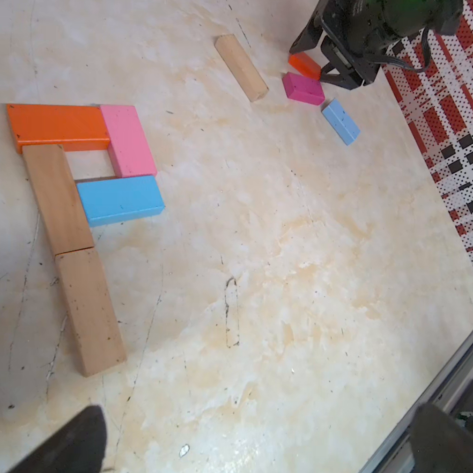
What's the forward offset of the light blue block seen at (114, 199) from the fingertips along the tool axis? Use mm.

162 millimeters from the fingertips.

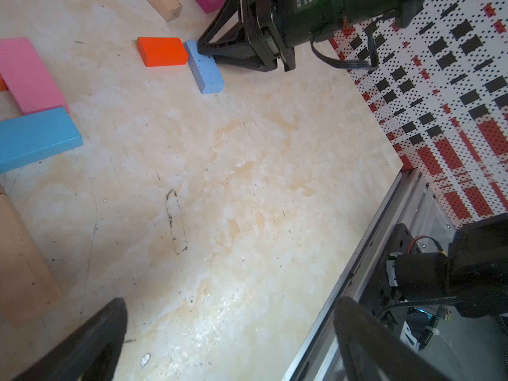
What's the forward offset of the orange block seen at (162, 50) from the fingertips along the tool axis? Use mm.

212 millimeters from the fingertips.

